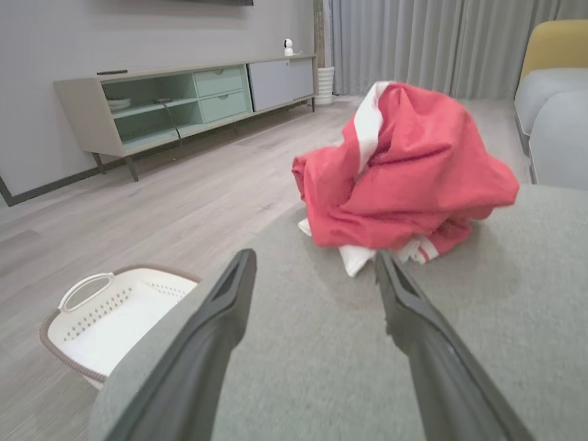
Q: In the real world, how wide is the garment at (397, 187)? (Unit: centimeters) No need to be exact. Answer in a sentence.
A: The estimated width of the garment at (397, 187) is 17 centimeters.
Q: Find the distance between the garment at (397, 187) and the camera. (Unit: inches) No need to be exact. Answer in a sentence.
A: Relative to the camera, the garment at (397, 187) sits at a depth of 8 inches.
